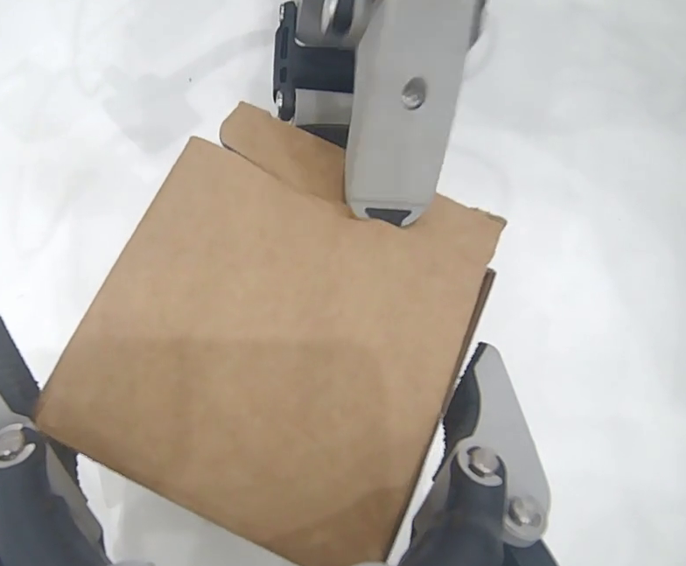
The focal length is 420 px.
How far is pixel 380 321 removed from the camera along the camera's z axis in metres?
0.098

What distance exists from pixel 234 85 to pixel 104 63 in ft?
0.235

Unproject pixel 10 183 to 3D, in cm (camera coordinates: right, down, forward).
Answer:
(-15.6, -5.0, 17.5)

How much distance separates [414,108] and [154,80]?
0.175 m

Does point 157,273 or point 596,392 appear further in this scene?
point 596,392

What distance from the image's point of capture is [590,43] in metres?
0.276

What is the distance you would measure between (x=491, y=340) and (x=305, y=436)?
0.414 feet

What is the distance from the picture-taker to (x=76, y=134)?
0.629ft

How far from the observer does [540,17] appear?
0.277 metres

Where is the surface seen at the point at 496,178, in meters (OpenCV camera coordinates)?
(0.073, -0.050, 0.225)

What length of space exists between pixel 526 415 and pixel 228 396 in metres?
0.141

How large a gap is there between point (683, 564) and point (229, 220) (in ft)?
0.706

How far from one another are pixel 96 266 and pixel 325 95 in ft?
0.383

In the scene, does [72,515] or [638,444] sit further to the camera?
[638,444]

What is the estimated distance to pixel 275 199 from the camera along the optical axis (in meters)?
0.103

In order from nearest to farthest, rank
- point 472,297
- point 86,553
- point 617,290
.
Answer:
point 86,553
point 472,297
point 617,290

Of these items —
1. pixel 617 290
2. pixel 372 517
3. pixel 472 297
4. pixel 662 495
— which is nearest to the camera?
pixel 372 517

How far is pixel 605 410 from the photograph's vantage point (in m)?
0.188

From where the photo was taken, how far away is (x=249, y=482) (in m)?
0.078

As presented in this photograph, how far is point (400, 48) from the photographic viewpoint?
0.091 metres

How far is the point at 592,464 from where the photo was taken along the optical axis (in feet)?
0.584

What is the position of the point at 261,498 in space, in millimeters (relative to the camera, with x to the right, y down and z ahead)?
(-16, 43, 79)

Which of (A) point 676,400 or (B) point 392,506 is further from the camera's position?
(A) point 676,400
